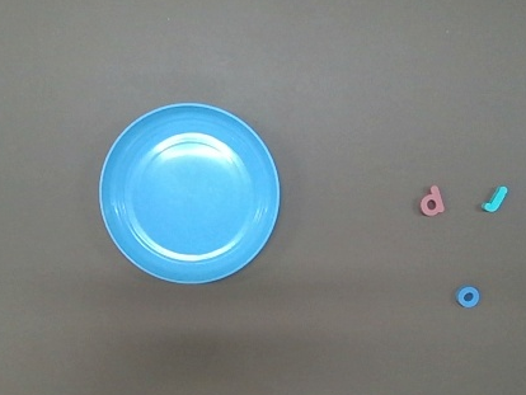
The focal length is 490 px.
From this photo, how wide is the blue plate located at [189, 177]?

Around 19.6 cm

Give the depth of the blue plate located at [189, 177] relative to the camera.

Around 55.3 cm

